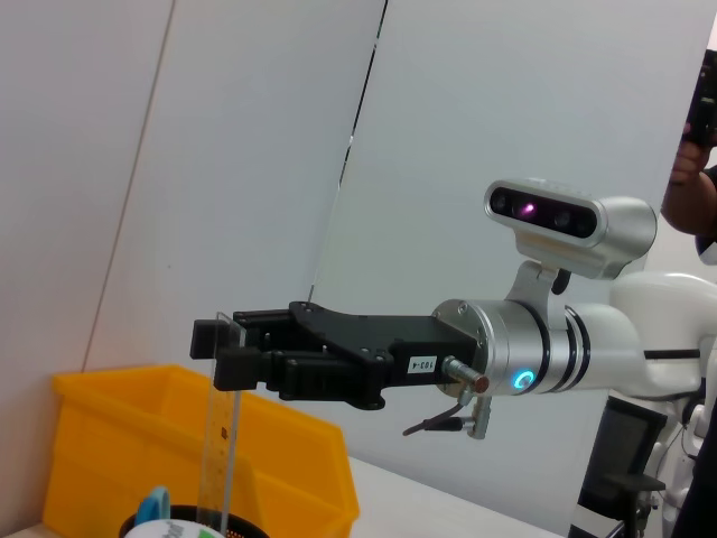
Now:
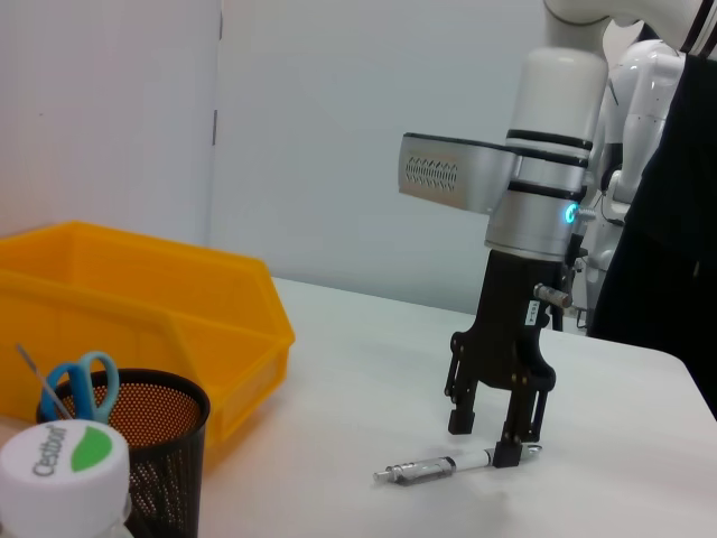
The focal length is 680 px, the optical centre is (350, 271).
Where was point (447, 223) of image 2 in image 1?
[522, 426]
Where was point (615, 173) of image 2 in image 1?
[697, 407]
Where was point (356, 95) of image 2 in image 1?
[445, 290]
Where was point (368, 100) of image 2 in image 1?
[456, 295]
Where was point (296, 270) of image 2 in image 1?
[362, 450]
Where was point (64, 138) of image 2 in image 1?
[183, 290]
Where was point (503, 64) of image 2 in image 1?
[590, 281]
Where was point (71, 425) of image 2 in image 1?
[187, 525]
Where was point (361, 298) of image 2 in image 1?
[425, 490]
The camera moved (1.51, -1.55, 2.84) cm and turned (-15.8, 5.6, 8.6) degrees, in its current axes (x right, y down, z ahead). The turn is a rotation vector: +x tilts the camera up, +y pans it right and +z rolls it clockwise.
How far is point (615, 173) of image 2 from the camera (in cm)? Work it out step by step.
Match in image 1: (697, 407)
Lens distortion: small
Without the rotation = (697, 407) rotated by (15.8, -5.6, -8.6) degrees = (617, 171)
Parallax in x = 617 - 615 = 2 px, too small to triangulate
Estimated depth ≈ 180.7 cm
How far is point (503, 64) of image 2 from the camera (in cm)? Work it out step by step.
Match in image 1: (590, 281)
Lens distortion: small
Without the rotation = (590, 281) rotated by (15.8, -5.6, -8.6) degrees = (510, 60)
Parallax in x = 510 - 503 = 7 px, too small to triangulate
Estimated depth ≈ 79.5 cm
